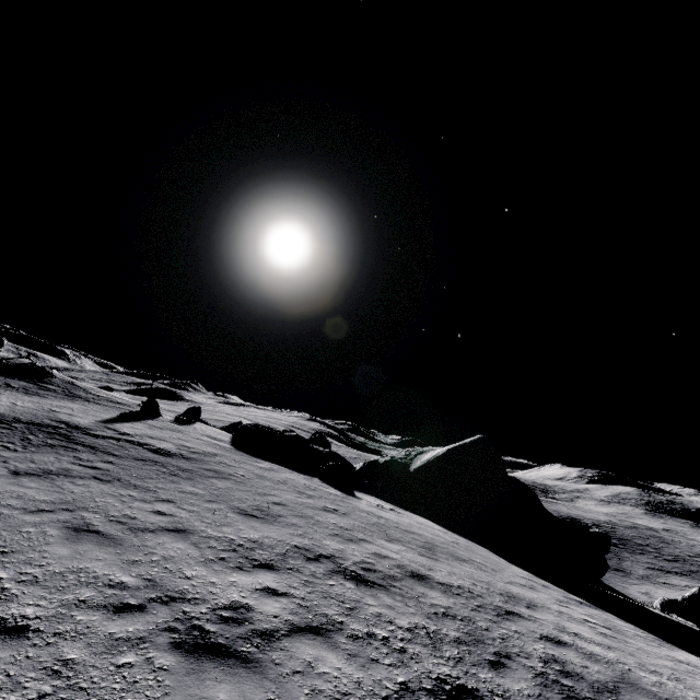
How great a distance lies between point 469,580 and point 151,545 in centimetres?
833

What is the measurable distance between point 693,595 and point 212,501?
66.7 ft

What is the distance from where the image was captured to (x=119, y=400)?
2983 cm

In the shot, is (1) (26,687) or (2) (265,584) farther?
(2) (265,584)

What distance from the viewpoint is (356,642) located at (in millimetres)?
5457

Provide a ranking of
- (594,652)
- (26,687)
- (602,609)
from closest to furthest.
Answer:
1. (26,687)
2. (594,652)
3. (602,609)

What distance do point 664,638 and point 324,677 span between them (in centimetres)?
1186

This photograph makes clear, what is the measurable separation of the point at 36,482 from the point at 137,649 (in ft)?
23.0

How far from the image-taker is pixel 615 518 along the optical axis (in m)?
68.1

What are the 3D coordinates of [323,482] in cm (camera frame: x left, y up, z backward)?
(150, -742, -1955)

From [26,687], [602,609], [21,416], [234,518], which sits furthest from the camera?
[21,416]

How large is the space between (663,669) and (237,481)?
12.8 meters

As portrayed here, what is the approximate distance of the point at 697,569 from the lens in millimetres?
42969

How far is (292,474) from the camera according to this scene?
1867 cm

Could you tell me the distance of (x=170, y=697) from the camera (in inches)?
147

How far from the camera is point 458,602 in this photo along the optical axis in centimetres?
795

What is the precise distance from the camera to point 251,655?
15.1 feet

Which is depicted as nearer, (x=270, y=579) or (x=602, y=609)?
(x=270, y=579)

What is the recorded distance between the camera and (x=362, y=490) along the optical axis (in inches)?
955

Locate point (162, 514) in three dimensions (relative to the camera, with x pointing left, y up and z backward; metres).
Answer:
(4.66, -4.09, -8.69)

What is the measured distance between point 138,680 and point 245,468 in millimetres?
13078

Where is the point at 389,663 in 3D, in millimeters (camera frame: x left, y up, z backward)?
(-588, -4616, -5156)

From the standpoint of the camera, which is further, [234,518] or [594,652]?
[234,518]
